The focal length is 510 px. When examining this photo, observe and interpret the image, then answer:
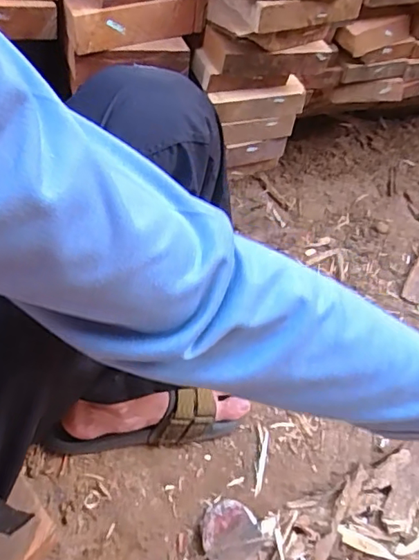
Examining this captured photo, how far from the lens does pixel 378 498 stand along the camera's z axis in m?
0.770

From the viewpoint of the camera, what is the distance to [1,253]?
0.686ft

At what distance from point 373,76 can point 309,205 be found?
0.859 ft

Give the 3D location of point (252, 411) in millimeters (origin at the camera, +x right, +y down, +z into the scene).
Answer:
(56, 177, 748)

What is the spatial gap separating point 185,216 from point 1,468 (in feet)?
0.829

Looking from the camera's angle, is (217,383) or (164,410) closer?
(217,383)

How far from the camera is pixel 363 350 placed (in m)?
0.323

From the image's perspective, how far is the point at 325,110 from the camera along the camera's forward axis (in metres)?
0.961

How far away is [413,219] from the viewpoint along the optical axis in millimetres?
1003

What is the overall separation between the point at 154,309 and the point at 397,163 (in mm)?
941

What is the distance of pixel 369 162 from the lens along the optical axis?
3.412 feet

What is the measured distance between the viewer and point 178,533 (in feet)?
2.264

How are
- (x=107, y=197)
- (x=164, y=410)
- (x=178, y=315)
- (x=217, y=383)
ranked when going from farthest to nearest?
(x=164, y=410) → (x=217, y=383) → (x=178, y=315) → (x=107, y=197)

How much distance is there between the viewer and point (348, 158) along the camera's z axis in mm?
1034

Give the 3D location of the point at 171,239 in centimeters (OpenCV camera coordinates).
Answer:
(-1.9, -2.1, 25.4)

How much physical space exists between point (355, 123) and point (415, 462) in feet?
2.118

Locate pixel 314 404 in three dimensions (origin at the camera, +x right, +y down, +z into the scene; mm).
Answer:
(63, 74, 335)

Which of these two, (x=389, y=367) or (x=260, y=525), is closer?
(x=389, y=367)

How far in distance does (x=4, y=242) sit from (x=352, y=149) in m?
0.955

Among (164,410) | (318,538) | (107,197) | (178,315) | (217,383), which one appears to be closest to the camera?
(107,197)

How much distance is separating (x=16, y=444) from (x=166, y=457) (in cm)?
34.1

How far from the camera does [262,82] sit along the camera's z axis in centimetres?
57.6

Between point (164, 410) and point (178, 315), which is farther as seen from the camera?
point (164, 410)
